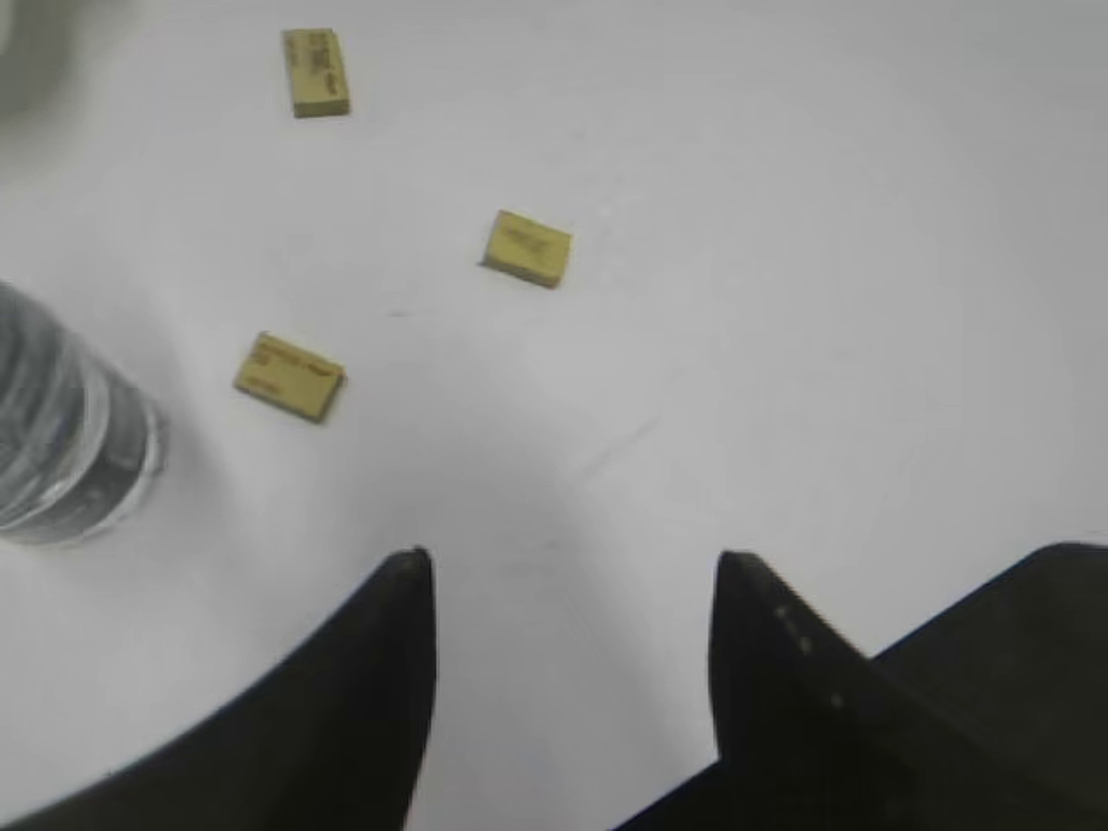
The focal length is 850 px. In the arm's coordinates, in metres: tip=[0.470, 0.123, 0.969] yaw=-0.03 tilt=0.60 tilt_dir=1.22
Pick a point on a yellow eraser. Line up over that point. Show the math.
Yellow eraser: at (286, 376)
Where the gripper would land: (445, 586)
Gap right in the picture ≈ -0.059 m
Gap up in the picture ≈ 0.071 m
Picture right, in the arm's axes = (cos(yaw), sin(yaw)) = (cos(-0.03), sin(-0.03)) = (1.000, -0.030)
Picture up, in the arm's axes = (-sin(yaw), cos(yaw)) = (0.030, 1.000)
Move = gap right × picture right + gap up × picture up = -0.059 × (1.000, -0.030) + 0.071 × (0.030, 1.000) = (-0.057, 0.073) m
New position = tip + move = (0.470, 0.123) + (-0.057, 0.073) = (0.413, 0.196) m
Distance to move = √((-0.057)² + 0.073²) = 0.093 m
Lined up before moving (within 0.02 m)? 0.093 ≥ 0.02, so no
